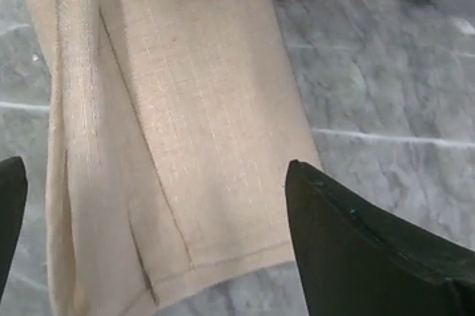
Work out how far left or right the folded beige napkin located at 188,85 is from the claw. 0.5 in right.
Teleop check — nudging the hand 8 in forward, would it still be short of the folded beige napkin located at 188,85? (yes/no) No.
